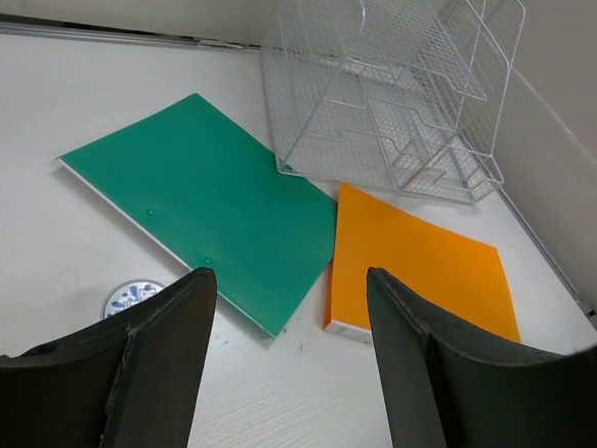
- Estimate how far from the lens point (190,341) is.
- 4.5 in.
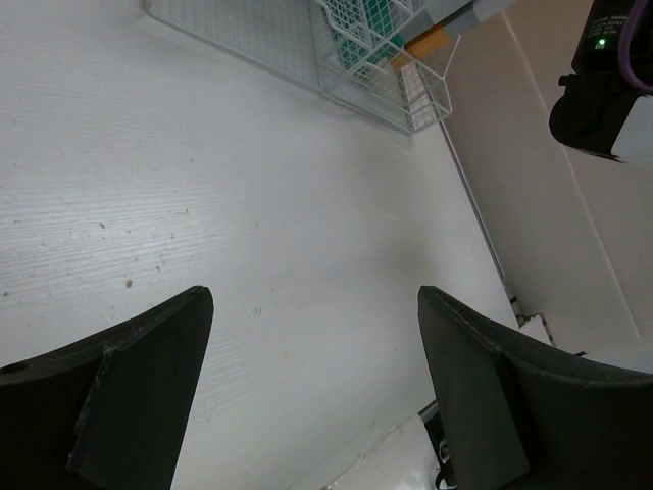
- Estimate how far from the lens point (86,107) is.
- 12.0 in.
